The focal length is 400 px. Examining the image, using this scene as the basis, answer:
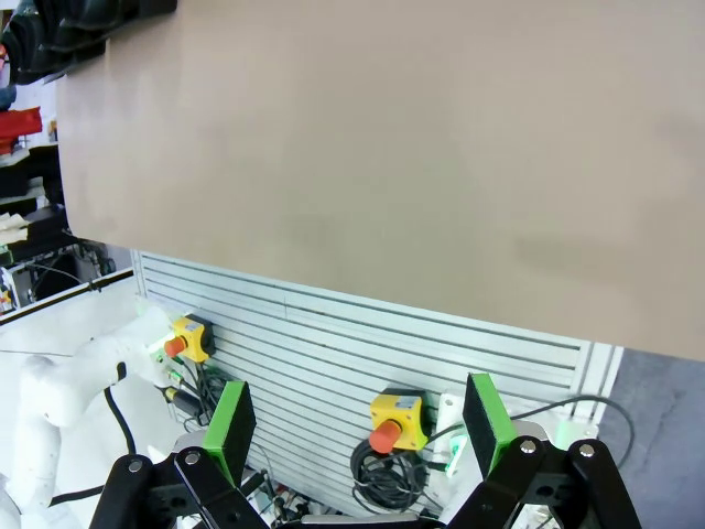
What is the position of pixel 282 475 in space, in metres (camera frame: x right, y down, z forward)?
(-0.169, 0.493, 0.883)

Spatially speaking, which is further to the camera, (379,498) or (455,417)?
(379,498)

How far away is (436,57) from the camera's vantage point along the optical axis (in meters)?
0.311

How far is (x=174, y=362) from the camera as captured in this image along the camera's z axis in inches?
34.24

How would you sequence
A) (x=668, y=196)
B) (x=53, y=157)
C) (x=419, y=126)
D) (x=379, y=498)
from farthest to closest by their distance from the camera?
(x=53, y=157) → (x=379, y=498) → (x=419, y=126) → (x=668, y=196)

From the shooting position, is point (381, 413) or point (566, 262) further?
point (381, 413)

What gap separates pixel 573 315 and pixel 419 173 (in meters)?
0.191

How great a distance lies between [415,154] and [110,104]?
22.65 inches

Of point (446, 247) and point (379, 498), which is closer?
point (446, 247)

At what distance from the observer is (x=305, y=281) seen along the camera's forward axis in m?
0.464

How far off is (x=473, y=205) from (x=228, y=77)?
1.068 ft

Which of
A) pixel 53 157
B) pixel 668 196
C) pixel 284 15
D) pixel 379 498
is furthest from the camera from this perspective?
pixel 53 157

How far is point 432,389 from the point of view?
1.914ft

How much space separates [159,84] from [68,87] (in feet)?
1.317

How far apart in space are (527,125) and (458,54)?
0.084 metres

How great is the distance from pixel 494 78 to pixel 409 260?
0.188 m

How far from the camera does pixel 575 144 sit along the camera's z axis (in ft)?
0.907

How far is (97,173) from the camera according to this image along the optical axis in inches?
26.09

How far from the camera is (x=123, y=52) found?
525mm

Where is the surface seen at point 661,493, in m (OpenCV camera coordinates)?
(1.275, 0.905, 1.096)

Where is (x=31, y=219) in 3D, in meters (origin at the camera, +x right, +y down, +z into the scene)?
(-2.549, -0.426, 2.436)

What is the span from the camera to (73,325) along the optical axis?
0.990m

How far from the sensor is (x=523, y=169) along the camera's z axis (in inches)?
12.03
